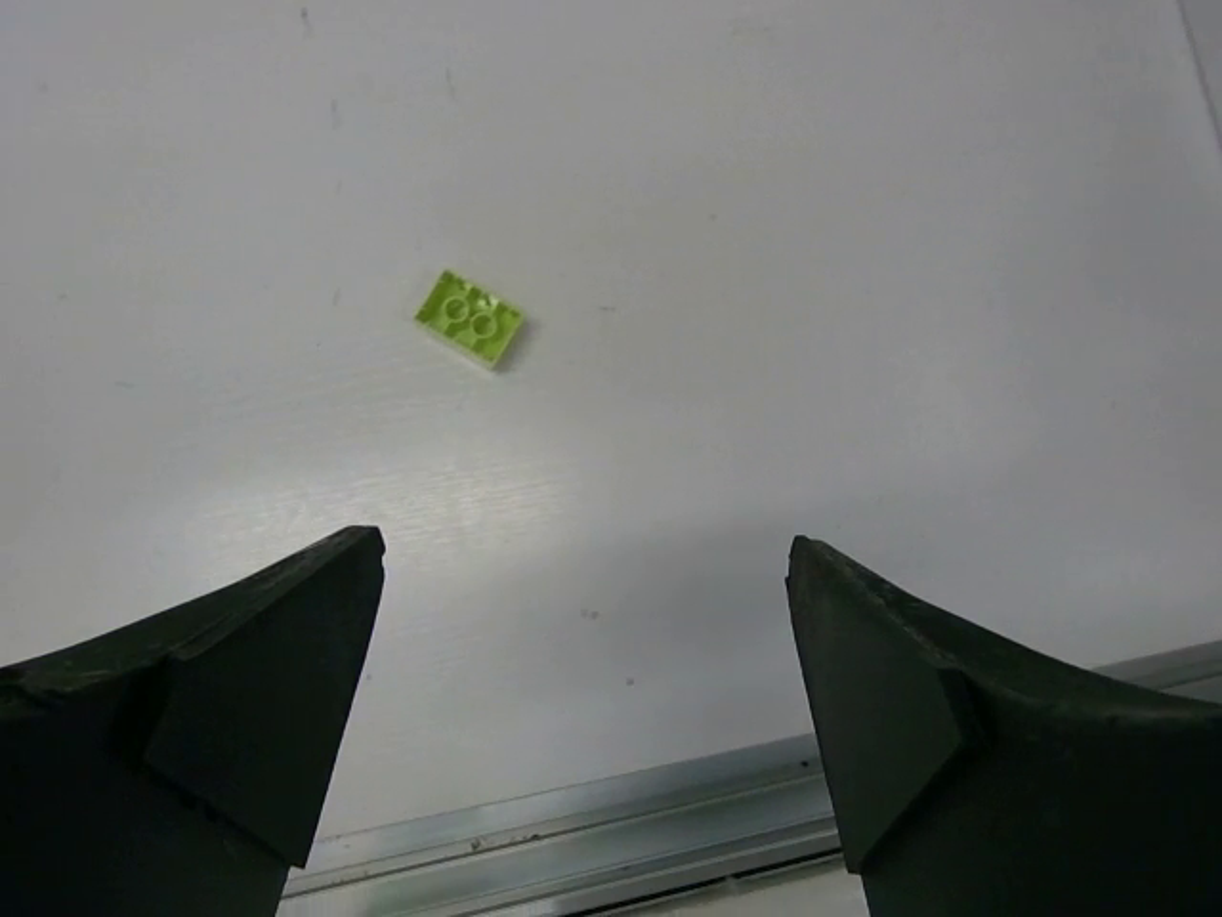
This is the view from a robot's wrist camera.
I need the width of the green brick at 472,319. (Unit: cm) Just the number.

3.2

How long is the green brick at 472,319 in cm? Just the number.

4.6

